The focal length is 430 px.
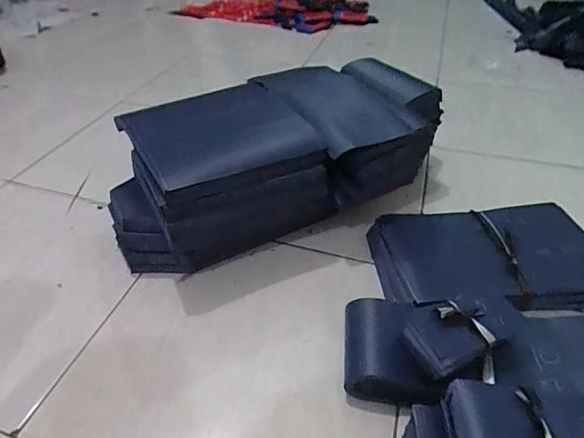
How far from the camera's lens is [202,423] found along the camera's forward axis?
489 mm

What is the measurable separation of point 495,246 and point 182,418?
18.93 inches

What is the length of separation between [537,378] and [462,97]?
73.4 centimetres

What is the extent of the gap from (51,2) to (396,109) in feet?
5.631

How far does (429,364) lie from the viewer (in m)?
0.472

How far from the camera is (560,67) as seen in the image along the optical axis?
1.349 metres

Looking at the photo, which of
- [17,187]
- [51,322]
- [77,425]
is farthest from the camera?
[17,187]

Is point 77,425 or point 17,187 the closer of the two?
point 77,425

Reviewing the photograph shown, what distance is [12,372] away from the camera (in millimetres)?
518

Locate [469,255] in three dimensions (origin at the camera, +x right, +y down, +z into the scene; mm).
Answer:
(239, 50, 601)

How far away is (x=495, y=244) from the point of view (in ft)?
2.095

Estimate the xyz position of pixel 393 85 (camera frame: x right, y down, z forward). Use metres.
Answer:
(0.164, -0.219, 0.716)

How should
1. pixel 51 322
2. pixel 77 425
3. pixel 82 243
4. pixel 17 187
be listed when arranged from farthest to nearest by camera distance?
1. pixel 17 187
2. pixel 82 243
3. pixel 51 322
4. pixel 77 425

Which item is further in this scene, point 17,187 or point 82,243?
point 17,187

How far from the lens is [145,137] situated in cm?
64.9

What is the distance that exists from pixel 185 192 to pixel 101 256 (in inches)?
10.22

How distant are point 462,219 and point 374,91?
9.66 inches

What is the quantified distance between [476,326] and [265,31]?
4.051ft

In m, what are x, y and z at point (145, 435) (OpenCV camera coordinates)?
(-0.165, 0.242, 0.471)

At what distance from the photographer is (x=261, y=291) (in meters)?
0.633

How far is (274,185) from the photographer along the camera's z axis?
0.589m

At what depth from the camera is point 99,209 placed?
2.474 feet

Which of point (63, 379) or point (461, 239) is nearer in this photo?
point (63, 379)
